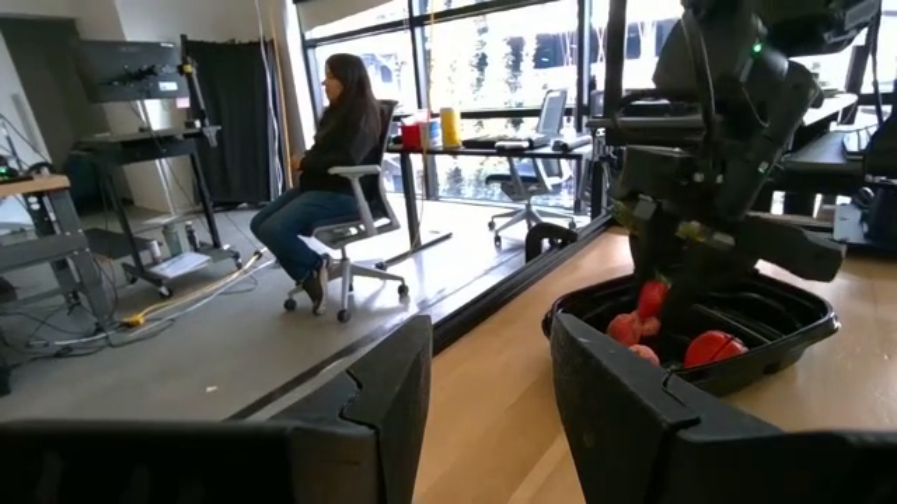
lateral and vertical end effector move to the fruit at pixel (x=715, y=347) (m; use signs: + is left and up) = -0.20, -0.14
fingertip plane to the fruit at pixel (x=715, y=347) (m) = 0.22
